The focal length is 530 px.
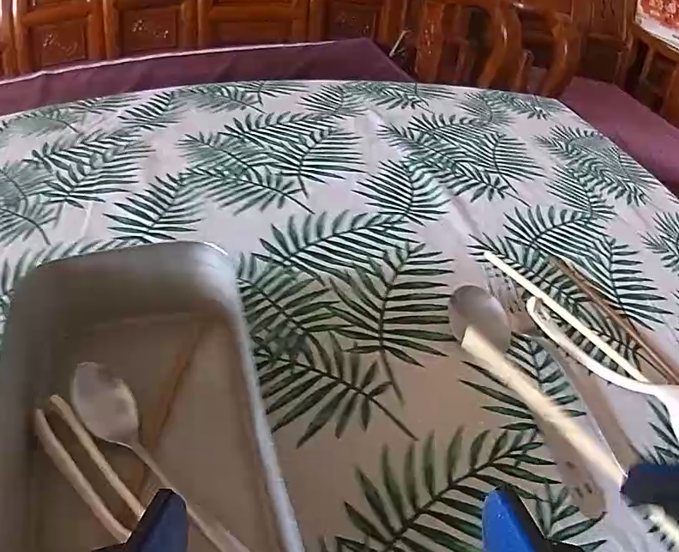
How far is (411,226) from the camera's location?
41.3 cm

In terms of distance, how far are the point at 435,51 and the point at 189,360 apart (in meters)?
0.917

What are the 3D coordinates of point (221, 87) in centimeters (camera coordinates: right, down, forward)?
(-14.1, -23.4, 60.6)

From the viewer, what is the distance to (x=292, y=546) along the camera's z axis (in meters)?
0.167

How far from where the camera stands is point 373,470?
244mm

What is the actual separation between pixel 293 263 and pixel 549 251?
21.2cm

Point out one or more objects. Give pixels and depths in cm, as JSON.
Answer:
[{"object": "worktop", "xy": [183, 155], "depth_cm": 47.0}]

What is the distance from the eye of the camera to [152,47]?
1.112 metres

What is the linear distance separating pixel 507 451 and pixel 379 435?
0.071 meters

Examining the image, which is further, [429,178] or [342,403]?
[429,178]

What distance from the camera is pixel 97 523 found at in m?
0.203

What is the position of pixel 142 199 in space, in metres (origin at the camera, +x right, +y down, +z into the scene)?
(-0.158, -0.066, 0.405)

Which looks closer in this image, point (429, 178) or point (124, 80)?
point (429, 178)

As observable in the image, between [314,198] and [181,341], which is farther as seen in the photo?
[314,198]

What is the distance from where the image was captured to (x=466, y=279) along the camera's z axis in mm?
368

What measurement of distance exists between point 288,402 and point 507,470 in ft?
0.399

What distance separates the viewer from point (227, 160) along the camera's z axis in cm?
46.8

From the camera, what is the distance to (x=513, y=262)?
1.295ft
